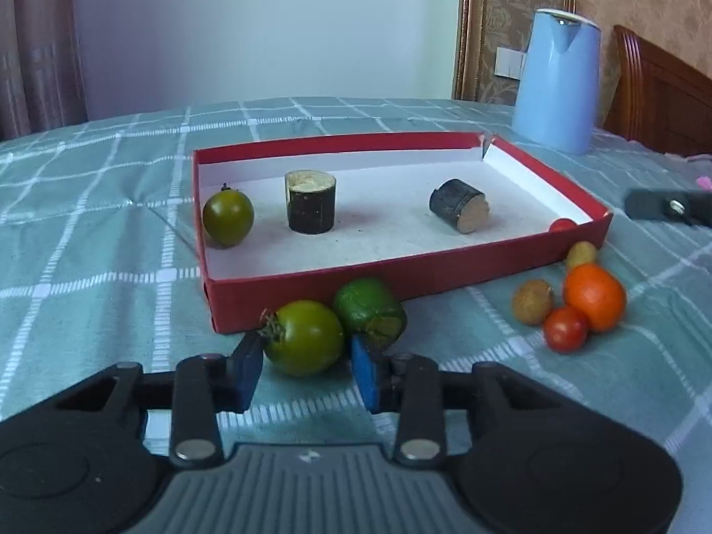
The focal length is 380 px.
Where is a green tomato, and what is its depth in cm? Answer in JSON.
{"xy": [306, 337], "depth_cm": 14.6}
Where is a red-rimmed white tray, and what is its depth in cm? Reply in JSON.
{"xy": [386, 233], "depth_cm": 26.9}
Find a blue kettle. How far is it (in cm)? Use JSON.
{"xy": [555, 109], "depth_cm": 49.3}
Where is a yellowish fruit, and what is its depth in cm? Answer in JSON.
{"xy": [532, 302], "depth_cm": 18.4}
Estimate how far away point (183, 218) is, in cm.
28.2
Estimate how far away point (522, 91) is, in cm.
54.2
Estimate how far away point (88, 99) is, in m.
1.110
